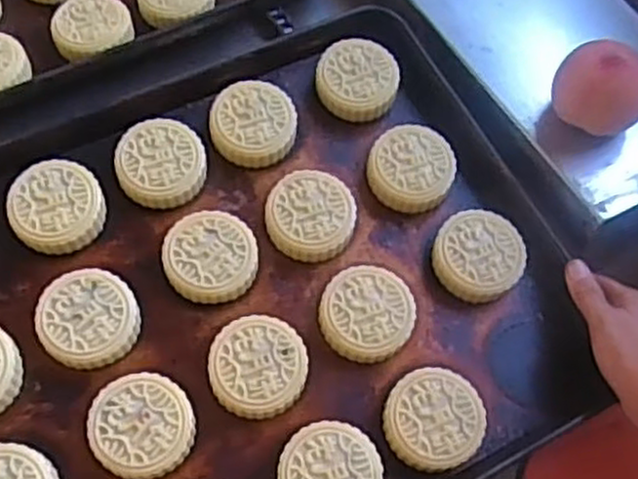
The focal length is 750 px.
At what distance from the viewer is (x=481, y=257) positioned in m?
0.588

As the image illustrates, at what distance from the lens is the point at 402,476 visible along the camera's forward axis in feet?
1.752

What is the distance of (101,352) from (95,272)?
62mm

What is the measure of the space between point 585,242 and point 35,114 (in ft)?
1.497

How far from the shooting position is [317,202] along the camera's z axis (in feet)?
1.963

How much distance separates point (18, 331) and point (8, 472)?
113mm

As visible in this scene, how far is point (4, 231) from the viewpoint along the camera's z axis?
0.590 meters

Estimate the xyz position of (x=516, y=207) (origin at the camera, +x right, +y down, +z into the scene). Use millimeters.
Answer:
(162, -26, 616)

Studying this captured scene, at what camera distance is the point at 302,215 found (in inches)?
23.39

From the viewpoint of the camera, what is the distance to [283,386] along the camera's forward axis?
53.6 centimetres

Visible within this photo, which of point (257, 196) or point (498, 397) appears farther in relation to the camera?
point (257, 196)

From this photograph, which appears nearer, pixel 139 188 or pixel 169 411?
pixel 169 411

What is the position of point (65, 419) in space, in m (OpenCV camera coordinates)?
(-0.182, 0.129, 0.539)

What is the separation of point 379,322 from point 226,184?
0.580ft

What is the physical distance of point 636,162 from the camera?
605mm

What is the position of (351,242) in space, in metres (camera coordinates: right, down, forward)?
(0.027, 0.003, 0.610)

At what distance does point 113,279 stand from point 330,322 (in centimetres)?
16.5

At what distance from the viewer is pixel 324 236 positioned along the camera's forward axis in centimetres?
58.9

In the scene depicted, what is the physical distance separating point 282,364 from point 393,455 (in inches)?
4.10

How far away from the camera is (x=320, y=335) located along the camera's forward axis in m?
0.572
